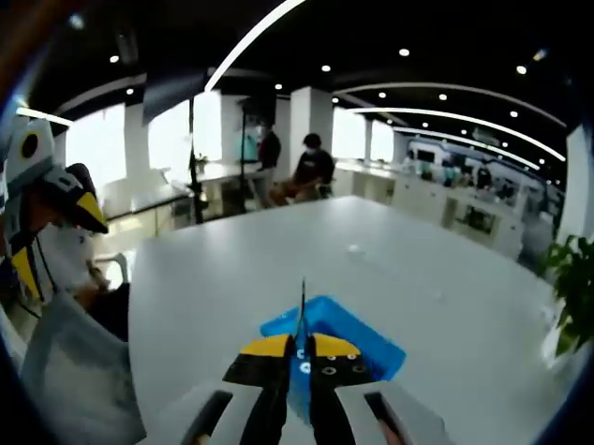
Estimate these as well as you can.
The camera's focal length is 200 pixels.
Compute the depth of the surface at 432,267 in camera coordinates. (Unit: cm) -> 47.2 centimetres
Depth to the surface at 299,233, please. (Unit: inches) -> 26.1 inches
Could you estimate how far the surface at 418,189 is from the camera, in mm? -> 2182 millimetres
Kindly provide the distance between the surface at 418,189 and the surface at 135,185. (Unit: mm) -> 4996 millimetres
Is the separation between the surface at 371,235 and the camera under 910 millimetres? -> Yes
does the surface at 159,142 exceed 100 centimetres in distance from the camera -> Yes
